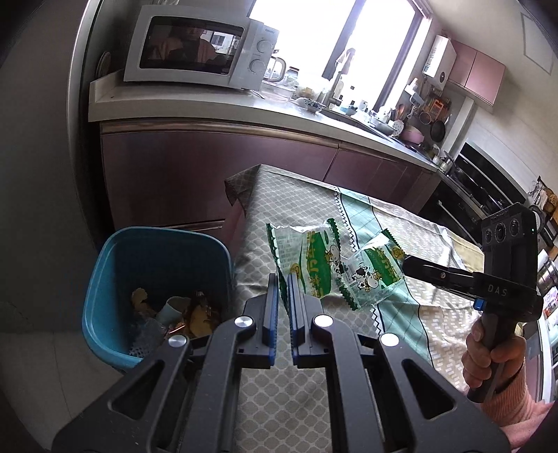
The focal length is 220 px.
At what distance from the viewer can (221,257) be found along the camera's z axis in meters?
0.297

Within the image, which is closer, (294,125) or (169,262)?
(169,262)

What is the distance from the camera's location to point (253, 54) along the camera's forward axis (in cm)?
50.8

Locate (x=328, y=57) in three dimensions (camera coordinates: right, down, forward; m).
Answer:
(0.309, -1.097, 1.062)

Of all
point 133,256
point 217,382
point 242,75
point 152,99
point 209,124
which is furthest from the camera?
point 242,75

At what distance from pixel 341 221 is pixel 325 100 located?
104.1cm

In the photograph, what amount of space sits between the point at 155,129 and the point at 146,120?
0.031 metres

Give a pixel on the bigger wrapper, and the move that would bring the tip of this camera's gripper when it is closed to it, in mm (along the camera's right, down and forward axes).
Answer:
(307,254), offset (17, -16, 9)

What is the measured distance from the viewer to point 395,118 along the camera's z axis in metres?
1.516

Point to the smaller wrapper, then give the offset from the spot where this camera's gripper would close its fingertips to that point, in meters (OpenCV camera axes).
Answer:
(375, 279), offset (0.079, 0.010, 0.033)

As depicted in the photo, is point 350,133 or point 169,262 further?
point 350,133

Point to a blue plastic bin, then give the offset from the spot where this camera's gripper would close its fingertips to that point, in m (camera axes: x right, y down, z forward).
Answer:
(105, 279), offset (-0.236, 0.037, 0.078)

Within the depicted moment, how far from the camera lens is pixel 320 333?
75 mm

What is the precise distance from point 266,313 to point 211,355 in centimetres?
3.4

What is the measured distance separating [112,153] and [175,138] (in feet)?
0.513

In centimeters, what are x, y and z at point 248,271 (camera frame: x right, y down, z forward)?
(-3.5, 4.8, 22.1)

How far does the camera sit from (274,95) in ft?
2.302

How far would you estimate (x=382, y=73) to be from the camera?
134.3 centimetres

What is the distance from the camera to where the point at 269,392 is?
13.3 cm

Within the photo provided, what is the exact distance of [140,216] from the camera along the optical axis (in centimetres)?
50.1
